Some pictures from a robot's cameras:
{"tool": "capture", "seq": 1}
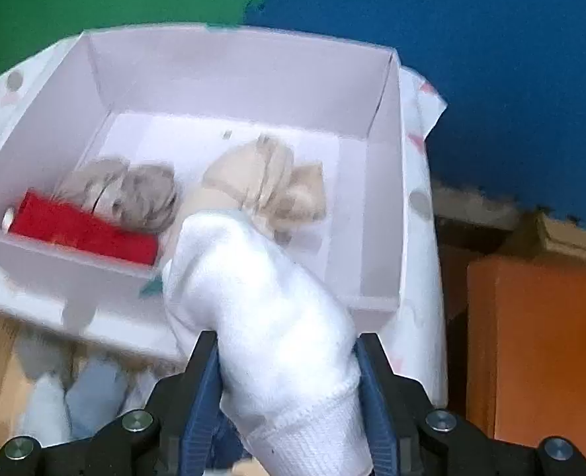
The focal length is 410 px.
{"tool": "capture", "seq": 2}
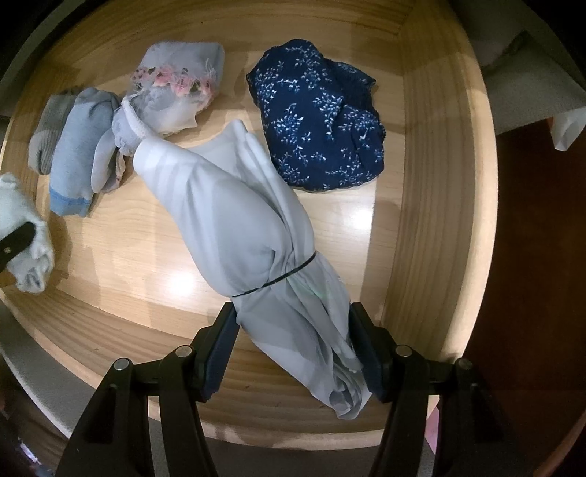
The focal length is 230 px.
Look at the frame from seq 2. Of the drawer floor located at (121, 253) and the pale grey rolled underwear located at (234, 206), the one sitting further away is the drawer floor.
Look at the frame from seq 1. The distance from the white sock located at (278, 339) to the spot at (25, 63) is 0.608 m.
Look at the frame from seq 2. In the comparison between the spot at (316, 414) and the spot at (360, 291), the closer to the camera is the spot at (316, 414).
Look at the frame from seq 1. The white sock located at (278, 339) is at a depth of 0.104 m.
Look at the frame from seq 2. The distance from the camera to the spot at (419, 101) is 0.105 m.
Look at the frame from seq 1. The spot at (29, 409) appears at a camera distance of 0.340 m.
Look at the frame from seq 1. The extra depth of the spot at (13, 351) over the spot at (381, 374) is 0.319 m.
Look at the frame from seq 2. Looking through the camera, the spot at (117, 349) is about 0.112 m away.
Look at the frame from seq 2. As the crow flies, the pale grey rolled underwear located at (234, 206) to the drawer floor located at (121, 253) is 0.125 m.
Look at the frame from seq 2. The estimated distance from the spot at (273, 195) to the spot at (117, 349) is 0.149 m.
